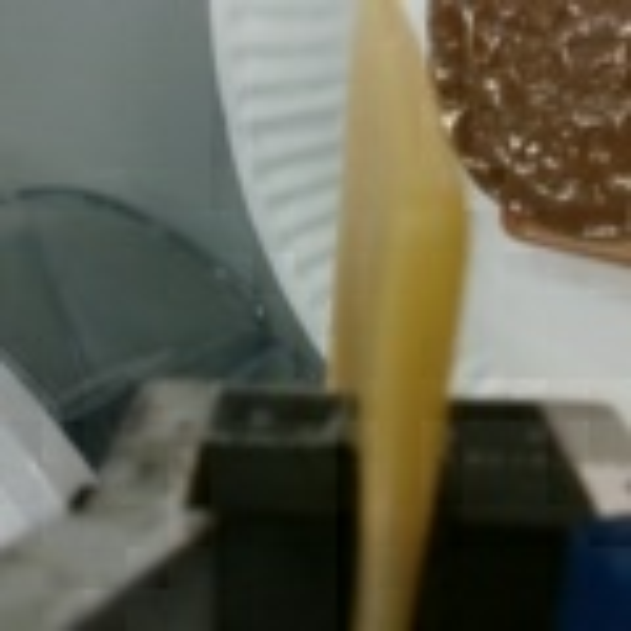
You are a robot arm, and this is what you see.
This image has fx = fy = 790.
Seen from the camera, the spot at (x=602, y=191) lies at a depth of 15.2 centimetres.
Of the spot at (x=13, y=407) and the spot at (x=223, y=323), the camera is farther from the spot at (x=223, y=323).
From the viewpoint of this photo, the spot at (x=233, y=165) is 23.3 centimetres away.
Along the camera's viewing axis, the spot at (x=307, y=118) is 19.6 centimetres out.
